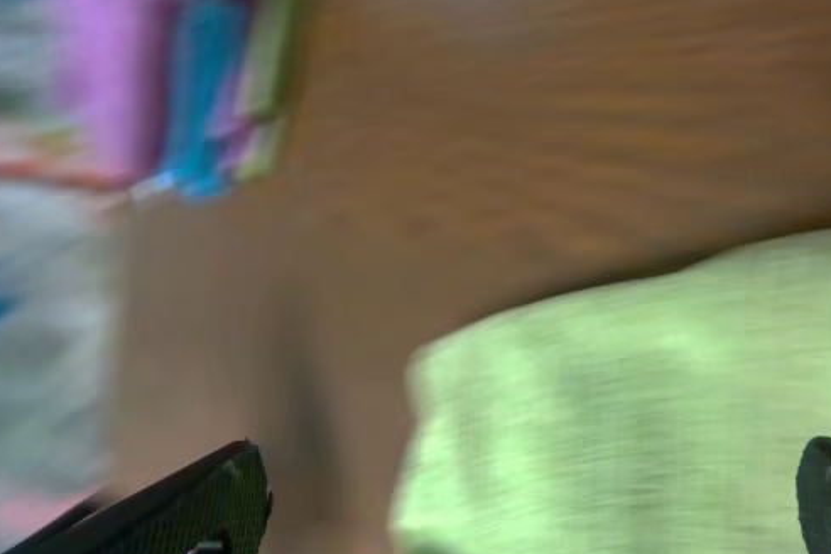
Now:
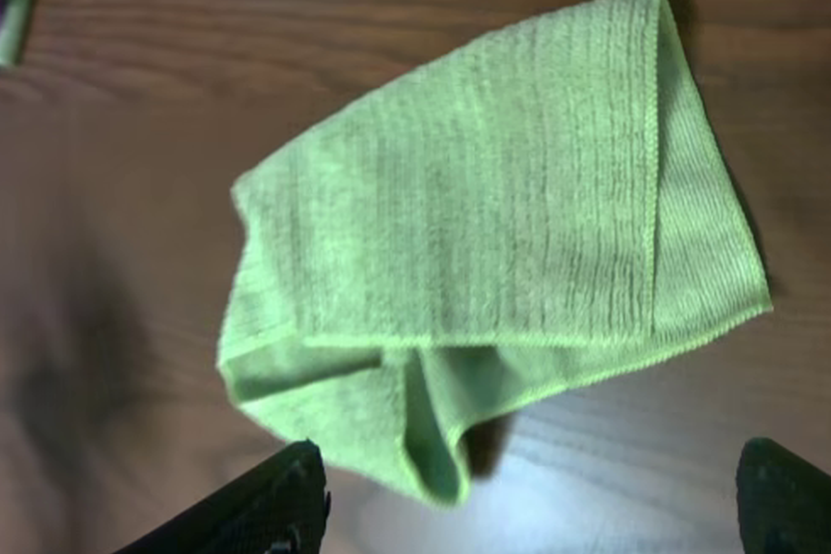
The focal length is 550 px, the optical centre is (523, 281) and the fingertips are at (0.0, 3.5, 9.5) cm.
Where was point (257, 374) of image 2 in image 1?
[430, 547]
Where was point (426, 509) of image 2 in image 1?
out of view
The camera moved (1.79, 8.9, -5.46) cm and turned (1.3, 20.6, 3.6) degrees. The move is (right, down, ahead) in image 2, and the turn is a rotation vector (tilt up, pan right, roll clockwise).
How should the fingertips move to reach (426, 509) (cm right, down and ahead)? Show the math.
Match in image 1: out of view, so can't triangulate
Depth ≈ 26.8 cm
Right of the camera = (x − centre x) × depth ÷ focal length = (426 − 523) × 26.8 ÷ 550 = -4.7 cm
Down from the camera = (y − centre y) × depth ÷ focal length = (509 − 281) × 26.8 ÷ 550 = 11.1 cm
Offset = (right, down, depth) − fingertips = (-4.7, 11.1, 26.8) − (0.0, 3.5, 9.5) = (-4.7, 7.6, 17.3) cm
Would the fingertips close on that exact spot? no
